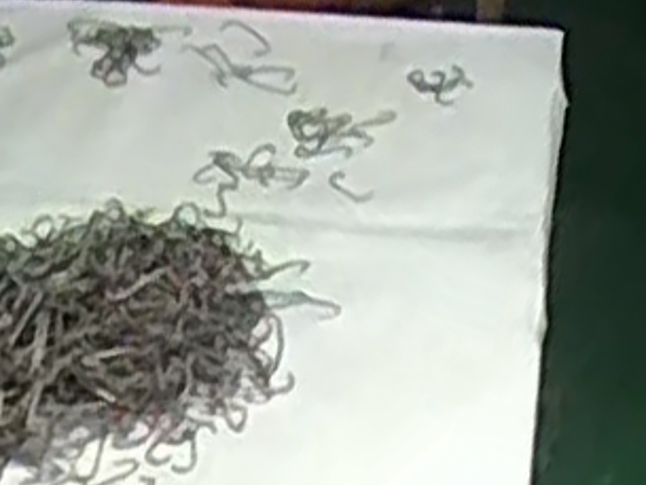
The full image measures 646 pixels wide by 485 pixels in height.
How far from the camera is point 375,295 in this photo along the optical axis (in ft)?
2.42

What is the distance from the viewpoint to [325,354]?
0.71 metres

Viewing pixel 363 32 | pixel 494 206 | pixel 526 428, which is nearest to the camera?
pixel 526 428

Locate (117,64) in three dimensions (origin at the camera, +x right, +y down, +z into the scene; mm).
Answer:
(-125, -109, 920)

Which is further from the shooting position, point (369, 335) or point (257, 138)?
point (257, 138)

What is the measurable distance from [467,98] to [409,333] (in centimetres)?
21.4

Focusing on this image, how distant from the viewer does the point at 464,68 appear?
0.90m

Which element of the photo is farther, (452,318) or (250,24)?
(250,24)

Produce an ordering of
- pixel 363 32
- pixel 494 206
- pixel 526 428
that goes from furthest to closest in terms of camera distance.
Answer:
1. pixel 363 32
2. pixel 494 206
3. pixel 526 428

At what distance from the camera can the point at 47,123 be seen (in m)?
0.87

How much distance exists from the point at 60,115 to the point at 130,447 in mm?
274

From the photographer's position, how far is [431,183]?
811mm

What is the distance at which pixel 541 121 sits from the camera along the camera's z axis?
0.86 metres

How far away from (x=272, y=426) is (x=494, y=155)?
222mm

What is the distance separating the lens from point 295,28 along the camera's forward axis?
932 mm

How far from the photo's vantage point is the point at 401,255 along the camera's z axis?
2.493 ft

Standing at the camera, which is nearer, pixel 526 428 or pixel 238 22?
pixel 526 428

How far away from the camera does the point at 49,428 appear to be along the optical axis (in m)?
0.67

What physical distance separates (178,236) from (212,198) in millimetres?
134

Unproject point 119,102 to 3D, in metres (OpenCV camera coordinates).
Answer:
(-0.119, -0.082, 0.882)

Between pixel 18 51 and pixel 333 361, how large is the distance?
348 mm

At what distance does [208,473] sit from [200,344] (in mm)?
60

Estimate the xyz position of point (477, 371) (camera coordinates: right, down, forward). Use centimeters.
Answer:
(7.2, 6.0, 69.1)
